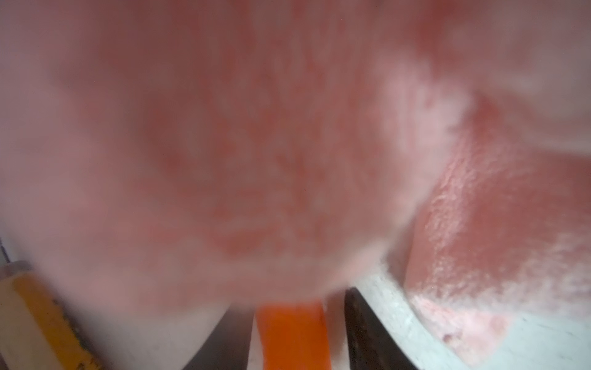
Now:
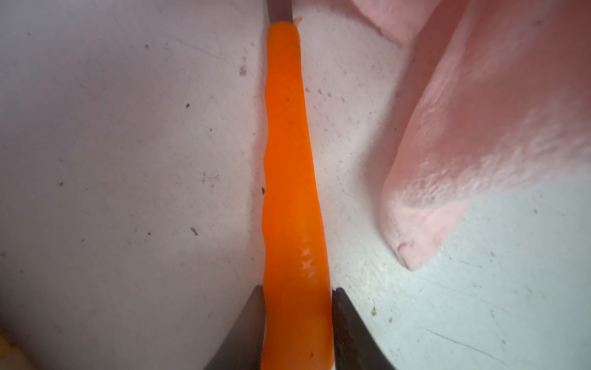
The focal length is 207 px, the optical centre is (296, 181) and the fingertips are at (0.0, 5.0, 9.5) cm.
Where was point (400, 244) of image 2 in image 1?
[444, 336]
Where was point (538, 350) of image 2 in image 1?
out of view
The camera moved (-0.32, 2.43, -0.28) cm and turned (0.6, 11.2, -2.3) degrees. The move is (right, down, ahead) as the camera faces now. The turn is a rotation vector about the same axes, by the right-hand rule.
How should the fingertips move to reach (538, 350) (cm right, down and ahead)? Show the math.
Same point in image 1: out of view, so can't triangulate
Depth ≈ 10.8 cm
Right of the camera ≈ 12.7 cm
Down from the camera ≈ 8.2 cm
Offset = (right, down, depth) − fingertips = (12.7, 8.2, 10.8) − (0.0, 5.0, 9.5) = (12.7, 3.2, 1.3) cm
Would the fingertips close on that exact spot? no
